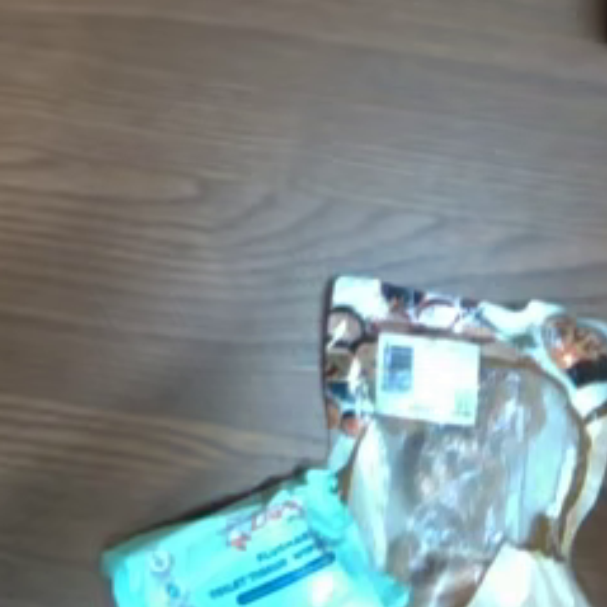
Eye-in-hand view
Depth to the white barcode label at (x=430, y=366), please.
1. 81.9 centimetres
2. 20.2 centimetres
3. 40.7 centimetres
3.
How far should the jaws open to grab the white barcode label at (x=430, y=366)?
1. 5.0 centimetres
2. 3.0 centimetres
1.
